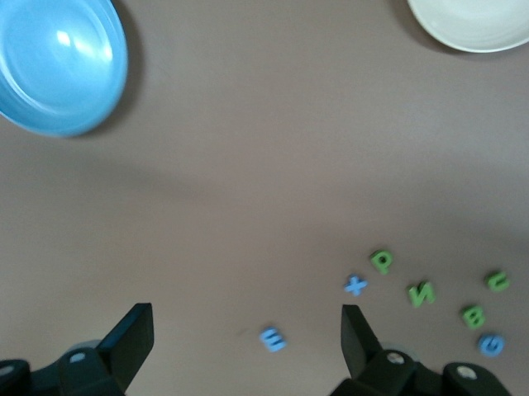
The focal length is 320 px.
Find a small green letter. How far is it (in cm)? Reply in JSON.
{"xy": [381, 259], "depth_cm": 44.9}
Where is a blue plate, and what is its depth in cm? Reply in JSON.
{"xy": [63, 47], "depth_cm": 38.6}
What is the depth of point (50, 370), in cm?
10.4
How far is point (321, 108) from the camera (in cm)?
39.9
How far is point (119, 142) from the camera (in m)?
0.418
